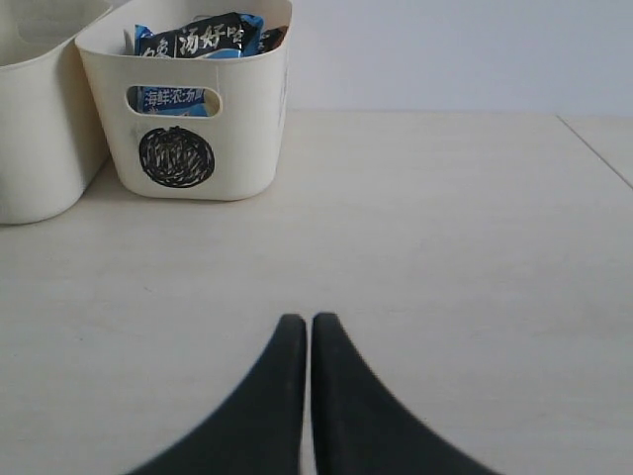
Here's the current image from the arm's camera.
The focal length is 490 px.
What depth does the camera see pixel (15, 352) at? A rough figure will do. ~33 centimetres.
pixel (194, 303) or pixel (547, 35) nearer to camera Pixel (194, 303).
Pick the nearer of pixel (159, 243) and pixel (530, 354). Pixel (530, 354).
Distance of pixel (437, 34) from the lens? A rough figure will do. ~61 centimetres.
